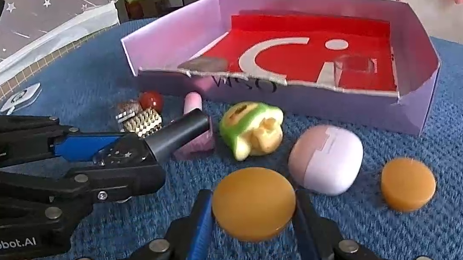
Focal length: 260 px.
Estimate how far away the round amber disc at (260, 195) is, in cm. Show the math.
Physical span ≈ 3.6 cm
Endpoints: (227, 233), (280, 173)
Span in the image = √((280 - 227)² + (233 - 173)²) = 80 px
Distance from the camera = focal length · physical span / span in the image = 260 · 3.6 / 80 = 11.7 cm
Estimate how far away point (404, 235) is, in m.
0.127
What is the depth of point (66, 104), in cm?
30.9
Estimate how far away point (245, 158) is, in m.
0.183
